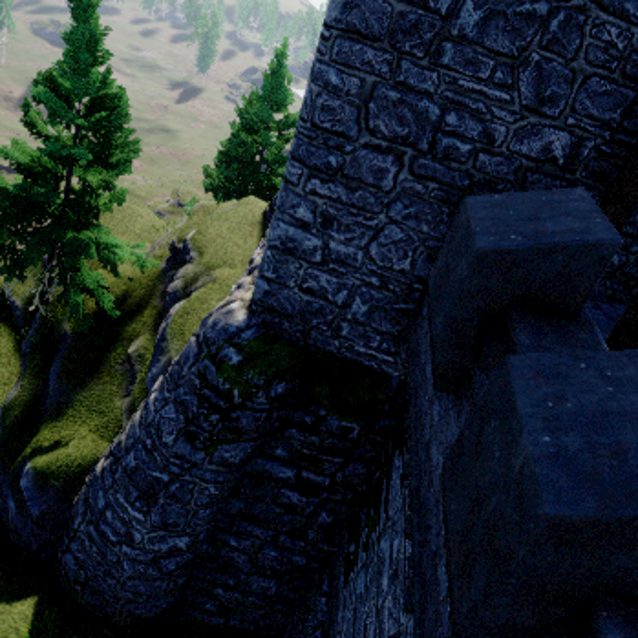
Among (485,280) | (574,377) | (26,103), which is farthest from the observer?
(26,103)

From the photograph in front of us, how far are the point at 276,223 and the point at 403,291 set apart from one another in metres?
2.46

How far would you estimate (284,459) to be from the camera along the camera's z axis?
39.2 ft

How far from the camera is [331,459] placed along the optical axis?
11.9 meters

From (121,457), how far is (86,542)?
225cm

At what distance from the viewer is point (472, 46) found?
305 inches

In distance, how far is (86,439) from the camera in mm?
15183

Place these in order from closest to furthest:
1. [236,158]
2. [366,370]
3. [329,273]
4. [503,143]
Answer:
[503,143], [329,273], [366,370], [236,158]

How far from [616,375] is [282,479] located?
9.27m

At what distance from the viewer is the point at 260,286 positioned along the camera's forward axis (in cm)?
1068

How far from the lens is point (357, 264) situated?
9.92m

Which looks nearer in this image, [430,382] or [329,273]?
[430,382]

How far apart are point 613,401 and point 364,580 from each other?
7.80m

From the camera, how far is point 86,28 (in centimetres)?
1321

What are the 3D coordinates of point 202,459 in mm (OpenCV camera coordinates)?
(-2206, 2632, 11452)

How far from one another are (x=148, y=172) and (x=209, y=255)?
62317 mm

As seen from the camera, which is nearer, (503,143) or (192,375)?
(503,143)

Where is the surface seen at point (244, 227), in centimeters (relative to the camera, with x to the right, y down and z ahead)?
(-251, -315, 1968)

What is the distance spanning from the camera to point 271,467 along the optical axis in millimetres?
11999

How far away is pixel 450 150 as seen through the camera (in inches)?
337

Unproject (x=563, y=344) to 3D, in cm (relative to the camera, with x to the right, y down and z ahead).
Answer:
(230, 22, 544)

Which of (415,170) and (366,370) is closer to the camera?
(415,170)

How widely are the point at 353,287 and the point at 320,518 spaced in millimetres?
5342
